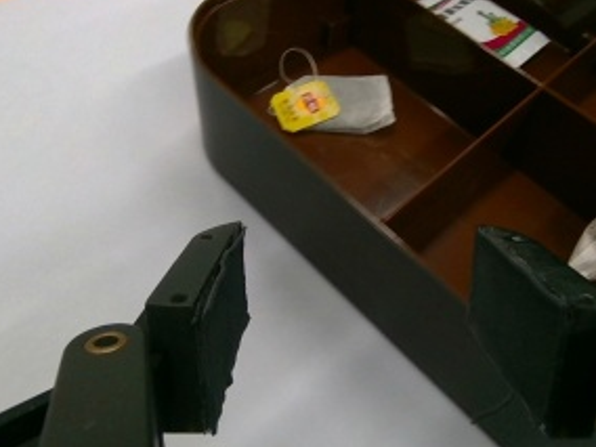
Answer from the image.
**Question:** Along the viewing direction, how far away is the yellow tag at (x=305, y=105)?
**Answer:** 0.245m

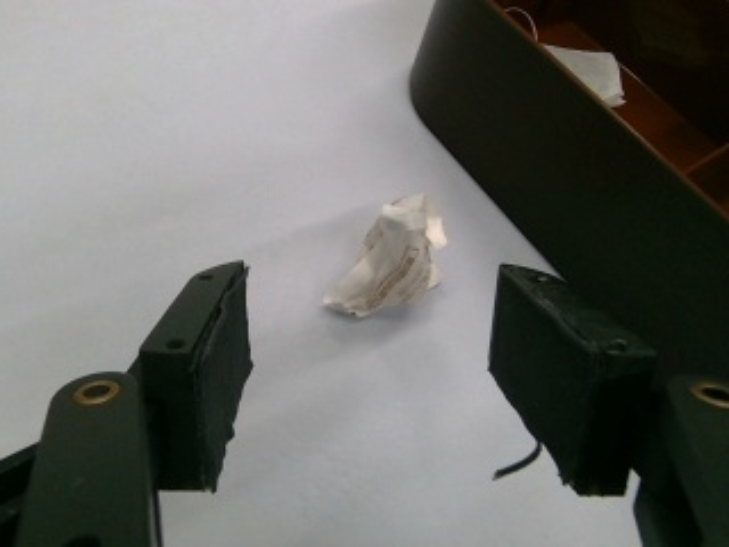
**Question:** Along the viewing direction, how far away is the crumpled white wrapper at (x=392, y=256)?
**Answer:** 0.155m

